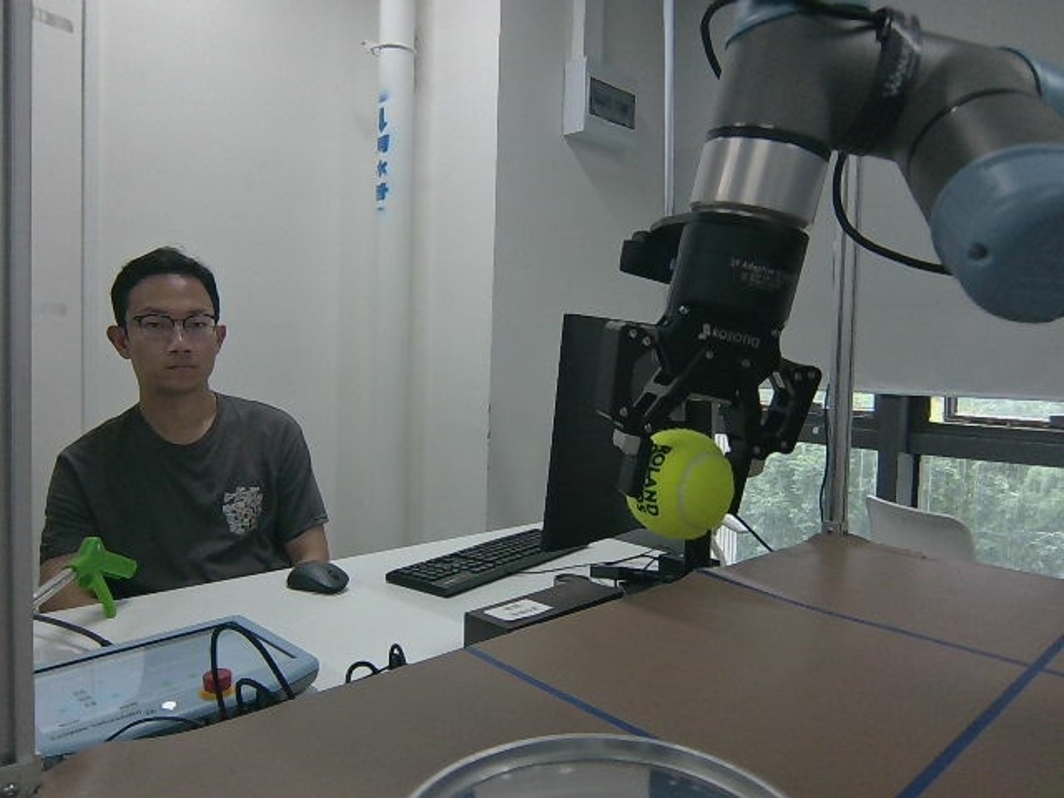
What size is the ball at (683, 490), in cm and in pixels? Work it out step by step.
Physical size ~ 6.4 cm
Edge pixels: (665, 536), (705, 436)
Size in pixels = sqrt((705 - 665)**2 + (536 - 436)**2) = 108 px
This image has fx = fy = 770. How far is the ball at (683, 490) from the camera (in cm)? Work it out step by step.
Distance = focal length * physical size / size in pixels = 770 * 6.4 / 108 = 45.6 cm
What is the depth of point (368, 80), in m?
2.599
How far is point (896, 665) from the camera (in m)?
0.749
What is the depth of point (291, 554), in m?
1.531
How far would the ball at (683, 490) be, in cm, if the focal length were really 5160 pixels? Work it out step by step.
Distance = focal length * physical size / size in pixels = 5160 * 6.4 / 108 = 305.8 cm
